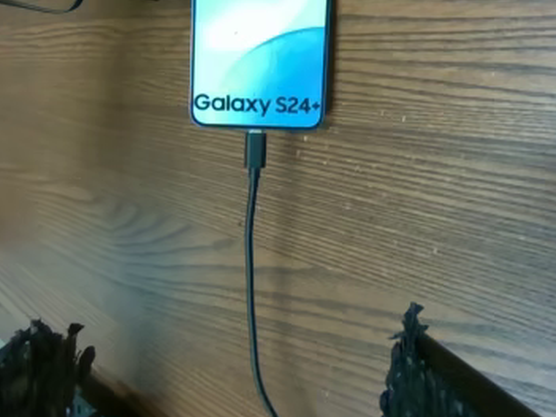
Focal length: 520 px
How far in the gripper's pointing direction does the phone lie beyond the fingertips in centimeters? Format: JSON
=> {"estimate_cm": 24.0}
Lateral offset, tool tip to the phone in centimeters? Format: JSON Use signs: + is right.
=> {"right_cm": 1.3}
